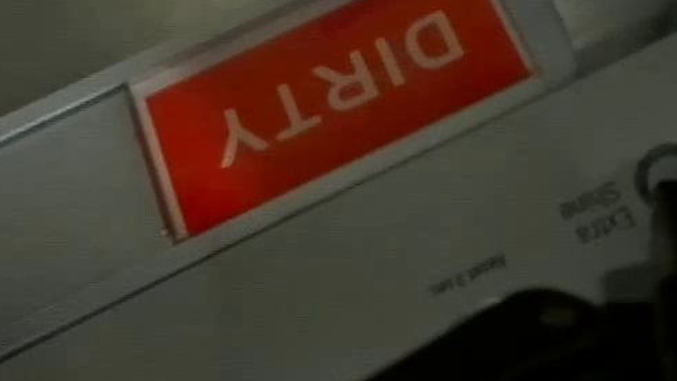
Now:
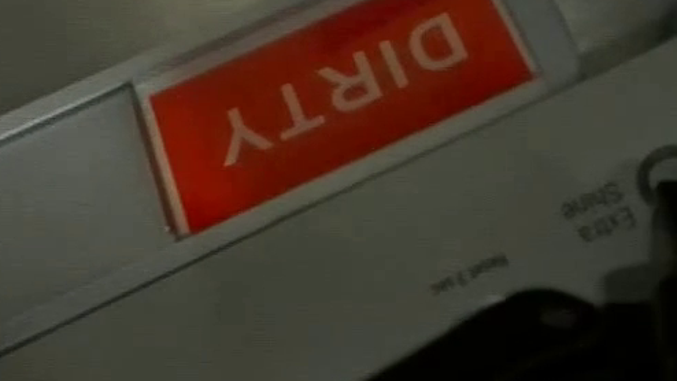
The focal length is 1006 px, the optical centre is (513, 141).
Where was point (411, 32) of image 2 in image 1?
[407, 29]
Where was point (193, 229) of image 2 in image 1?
[191, 232]
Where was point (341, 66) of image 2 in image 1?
[337, 64]
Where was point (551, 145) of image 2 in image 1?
[548, 145]
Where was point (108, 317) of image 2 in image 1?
[108, 321]
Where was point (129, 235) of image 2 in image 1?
[127, 238]
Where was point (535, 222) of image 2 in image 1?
[533, 222]
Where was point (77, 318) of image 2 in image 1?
[76, 323]
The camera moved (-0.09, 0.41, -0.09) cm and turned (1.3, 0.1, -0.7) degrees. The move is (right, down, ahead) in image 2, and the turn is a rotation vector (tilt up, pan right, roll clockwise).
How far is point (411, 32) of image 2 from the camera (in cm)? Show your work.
In image 1: (407, 29)
Lens distortion: small
Without the rotation = (407, 29) rotated by (-1.3, -0.1, 0.7) degrees = (407, 51)
Disparity in y = 51 - 32 = 19 px
Pixels from centre = 51 - 141 = -90 px
Depth = (focal length × move down - pixels from centre × move ahead) / disparity = (1006 × 0.41 - (-90) × (-0.09)) / 19 = (412.46 - 8.1) / 19 = 404.36 / 19 = 21.3 cm
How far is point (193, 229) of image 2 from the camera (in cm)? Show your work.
In image 1: (191, 232)
Lens distortion: small
Without the rotation = (191, 232) rotated by (-1.3, -0.1, 0.7) degrees = (187, 251)
Disparity in y = 251 - 229 = 22 px
Pixels from centre = 251 - 141 = 110 px
Depth = (focal length × move down - pixels from centre × move ahead) / disparity = (1006 × 0.41 - 110 × (-0.09)) / 22 = (412.46 - (-9.9)) / 22 = 422.36 / 22 = 19.2 cm
